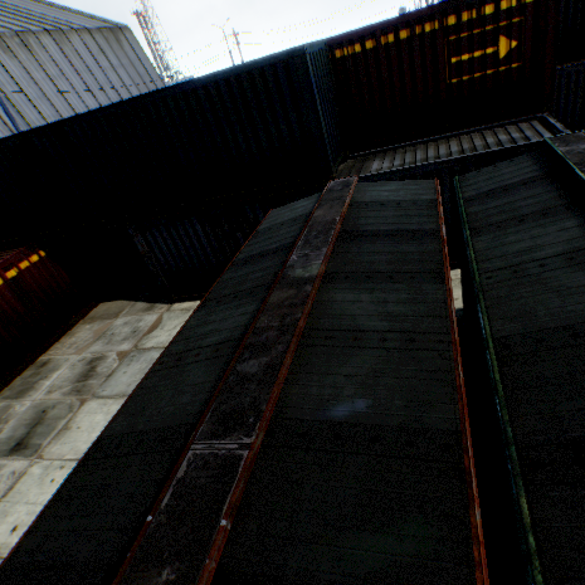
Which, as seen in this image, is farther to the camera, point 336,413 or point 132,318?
point 132,318

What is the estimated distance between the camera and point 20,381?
12.8 meters

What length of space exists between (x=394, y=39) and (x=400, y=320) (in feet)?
32.9

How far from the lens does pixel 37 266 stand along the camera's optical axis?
14.4m

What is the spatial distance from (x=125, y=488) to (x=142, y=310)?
1249 cm

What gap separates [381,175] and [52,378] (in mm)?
11115

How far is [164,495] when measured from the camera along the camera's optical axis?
8.30ft

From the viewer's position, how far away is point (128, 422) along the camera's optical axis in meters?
3.80

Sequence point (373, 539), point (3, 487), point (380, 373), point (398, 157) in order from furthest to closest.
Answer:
point (398, 157)
point (3, 487)
point (380, 373)
point (373, 539)

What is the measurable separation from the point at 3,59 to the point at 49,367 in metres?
24.7

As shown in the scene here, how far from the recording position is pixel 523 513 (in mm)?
2073

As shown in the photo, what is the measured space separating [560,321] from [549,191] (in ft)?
8.94

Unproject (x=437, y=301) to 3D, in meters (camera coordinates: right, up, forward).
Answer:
(1.49, -0.09, 4.03)

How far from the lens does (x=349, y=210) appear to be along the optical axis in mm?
6468

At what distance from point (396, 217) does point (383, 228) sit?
0.44 meters

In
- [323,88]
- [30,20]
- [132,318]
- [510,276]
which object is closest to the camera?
[510,276]

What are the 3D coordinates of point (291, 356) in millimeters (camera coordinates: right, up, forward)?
(-1, -556, 3433)

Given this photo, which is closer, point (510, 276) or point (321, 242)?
point (510, 276)

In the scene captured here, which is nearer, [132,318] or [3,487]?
[3,487]

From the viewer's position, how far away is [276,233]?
270 inches

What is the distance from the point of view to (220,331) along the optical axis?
4.59 meters

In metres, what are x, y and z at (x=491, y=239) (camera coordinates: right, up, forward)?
(2.40, 0.63, 4.74)

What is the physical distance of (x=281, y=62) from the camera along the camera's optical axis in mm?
9605
